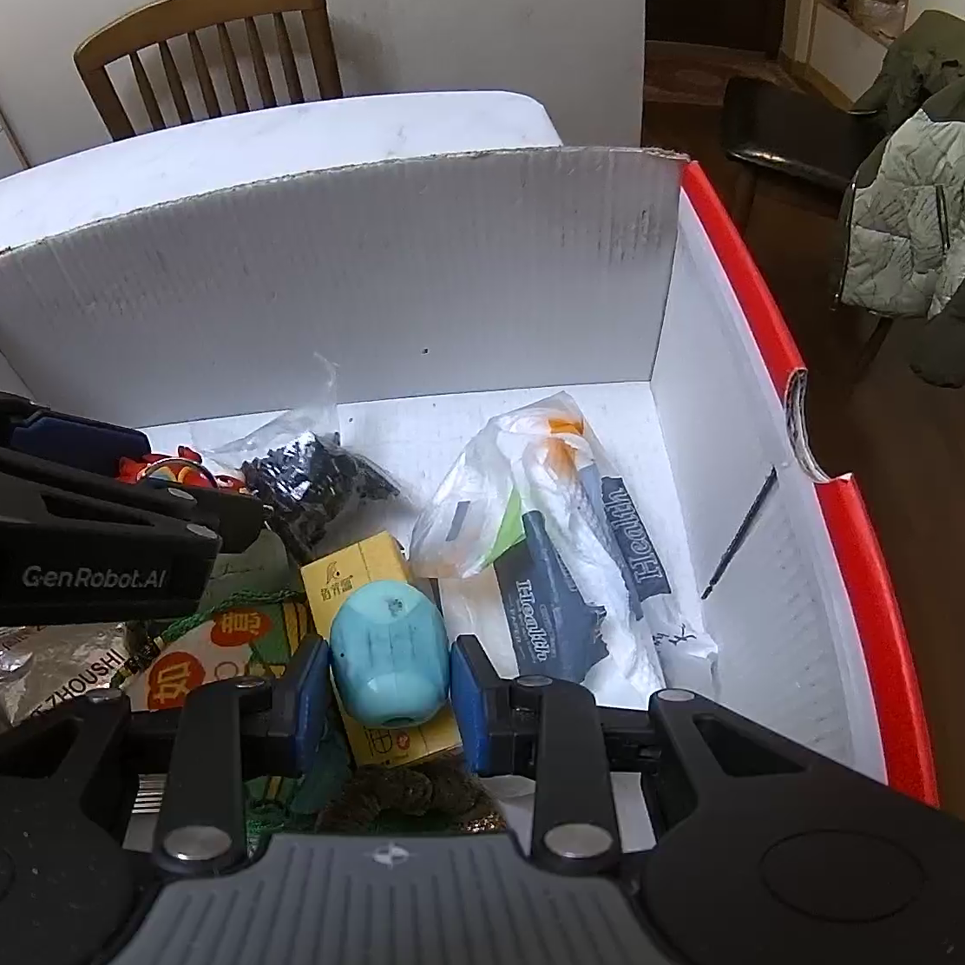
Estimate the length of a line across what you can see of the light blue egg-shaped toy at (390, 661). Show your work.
Actual span: about 3.5 cm
Edges: (380, 580), (399, 727)
Apparent span = sqrt((399 - 380)^2 + (727 - 580)^2) = 148 px
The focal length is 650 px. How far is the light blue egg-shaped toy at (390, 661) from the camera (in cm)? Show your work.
Distance = focal length * actual span / apparent span = 650 * 3.5 / 148 = 15.4 cm
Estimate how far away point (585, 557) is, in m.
0.162
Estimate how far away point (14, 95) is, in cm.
99.5
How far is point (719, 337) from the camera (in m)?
0.167
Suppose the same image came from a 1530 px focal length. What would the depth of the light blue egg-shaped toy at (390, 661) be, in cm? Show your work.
Distance = focal length * actual span / apparent span = 1530 * 3.5 / 148 = 36.2 cm
